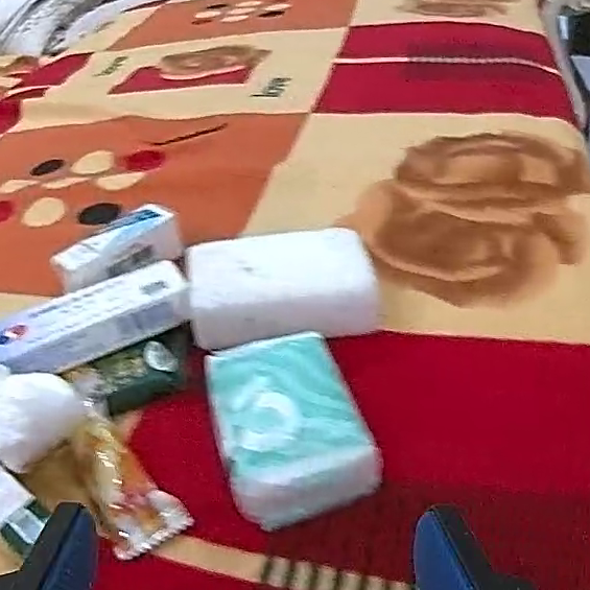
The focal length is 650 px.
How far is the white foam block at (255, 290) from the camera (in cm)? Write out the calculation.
Physical size ≈ 8.5 cm
Edge pixels: (190, 298), (375, 277)
Size in pixels = √((375 - 190)² + (298 - 277)²) = 186 px
Distance = focal length · physical size / size in pixels = 650 · 8.5 / 186 = 29.7 cm
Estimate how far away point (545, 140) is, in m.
0.409
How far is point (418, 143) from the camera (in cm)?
43.5
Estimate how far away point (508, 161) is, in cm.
39.0
